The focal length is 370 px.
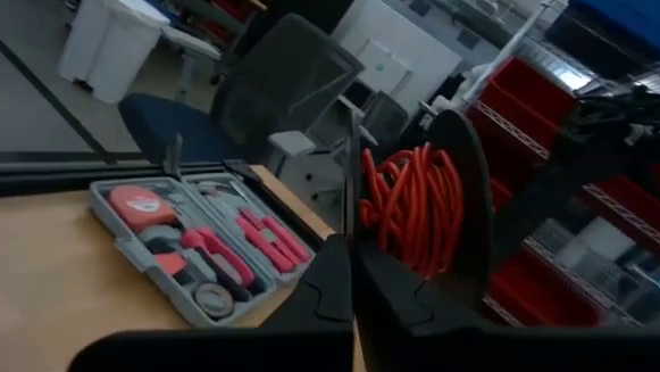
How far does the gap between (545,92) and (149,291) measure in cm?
185.7

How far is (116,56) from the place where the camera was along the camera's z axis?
2.06m

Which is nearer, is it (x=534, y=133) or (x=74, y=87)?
(x=534, y=133)

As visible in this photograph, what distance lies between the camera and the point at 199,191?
50.1 centimetres

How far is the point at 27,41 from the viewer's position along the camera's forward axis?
2.16 m

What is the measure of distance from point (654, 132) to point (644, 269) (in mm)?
2013

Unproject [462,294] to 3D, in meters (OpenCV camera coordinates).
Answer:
(0.040, 0.033, 0.112)

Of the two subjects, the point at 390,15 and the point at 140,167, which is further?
the point at 390,15

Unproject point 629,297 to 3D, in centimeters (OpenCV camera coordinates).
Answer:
(150.8, 56.2, 186.5)

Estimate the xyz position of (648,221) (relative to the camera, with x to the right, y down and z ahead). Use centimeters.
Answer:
(128.8, 14.4, 150.7)

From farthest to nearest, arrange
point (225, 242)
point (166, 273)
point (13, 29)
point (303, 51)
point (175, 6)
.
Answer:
point (175, 6) → point (13, 29) → point (303, 51) → point (225, 242) → point (166, 273)

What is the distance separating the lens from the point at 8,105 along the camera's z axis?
5.265 feet

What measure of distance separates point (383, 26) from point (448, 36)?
81.8 centimetres

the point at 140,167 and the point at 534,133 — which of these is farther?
the point at 534,133

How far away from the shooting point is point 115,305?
30.6 cm

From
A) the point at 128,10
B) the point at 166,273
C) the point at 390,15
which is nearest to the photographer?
the point at 166,273

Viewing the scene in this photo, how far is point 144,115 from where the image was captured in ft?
3.96

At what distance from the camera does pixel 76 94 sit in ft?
6.69

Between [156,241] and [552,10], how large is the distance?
6.135 ft

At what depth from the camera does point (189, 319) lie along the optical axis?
0.33 m

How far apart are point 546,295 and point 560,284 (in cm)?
8.0

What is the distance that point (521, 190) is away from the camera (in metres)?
0.45

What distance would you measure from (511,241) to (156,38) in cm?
225.2
